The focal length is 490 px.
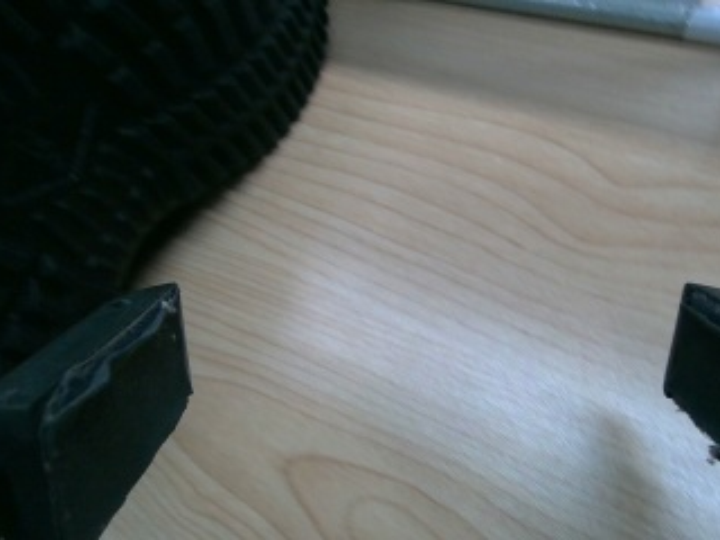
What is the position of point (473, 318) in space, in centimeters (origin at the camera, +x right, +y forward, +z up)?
(3.2, 13.7, -1.4)

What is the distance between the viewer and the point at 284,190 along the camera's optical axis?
17.9 cm

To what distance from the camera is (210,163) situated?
16.5cm

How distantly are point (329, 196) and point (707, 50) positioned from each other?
14.9cm

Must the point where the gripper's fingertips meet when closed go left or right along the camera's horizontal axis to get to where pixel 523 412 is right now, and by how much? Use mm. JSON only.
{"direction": "right", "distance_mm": 27}

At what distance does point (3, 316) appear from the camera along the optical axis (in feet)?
0.397

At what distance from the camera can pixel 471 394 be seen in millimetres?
126

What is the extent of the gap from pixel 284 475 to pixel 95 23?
0.408 feet

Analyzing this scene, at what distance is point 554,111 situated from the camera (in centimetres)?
17.3

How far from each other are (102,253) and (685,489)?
160 mm

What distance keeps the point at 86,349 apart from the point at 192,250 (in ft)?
0.357

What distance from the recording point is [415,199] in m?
0.164

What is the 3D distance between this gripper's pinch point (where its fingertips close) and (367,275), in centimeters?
4.2

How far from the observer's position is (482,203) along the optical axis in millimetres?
158

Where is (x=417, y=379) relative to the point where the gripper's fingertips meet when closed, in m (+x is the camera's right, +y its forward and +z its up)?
(0.002, 0.019, -0.023)

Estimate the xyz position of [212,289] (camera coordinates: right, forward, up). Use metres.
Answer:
(-0.048, 0.161, -0.006)

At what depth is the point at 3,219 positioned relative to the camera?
0.119m

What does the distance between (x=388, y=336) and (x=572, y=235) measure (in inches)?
2.50

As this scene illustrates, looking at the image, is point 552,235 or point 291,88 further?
point 291,88

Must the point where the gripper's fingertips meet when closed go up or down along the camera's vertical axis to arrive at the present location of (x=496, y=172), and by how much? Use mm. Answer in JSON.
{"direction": "up", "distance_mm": 39}

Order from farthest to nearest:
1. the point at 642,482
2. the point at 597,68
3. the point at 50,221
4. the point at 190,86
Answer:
the point at 597,68 → the point at 190,86 → the point at 50,221 → the point at 642,482

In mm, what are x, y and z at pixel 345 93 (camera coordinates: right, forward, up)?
(-6, 202, 73)

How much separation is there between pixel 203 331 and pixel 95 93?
2.86 inches

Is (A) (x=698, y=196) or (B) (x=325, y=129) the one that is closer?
(A) (x=698, y=196)

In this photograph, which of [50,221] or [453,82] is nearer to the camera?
[50,221]

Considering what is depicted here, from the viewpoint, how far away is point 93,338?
0.070 m

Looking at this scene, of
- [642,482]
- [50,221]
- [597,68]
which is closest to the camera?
[642,482]
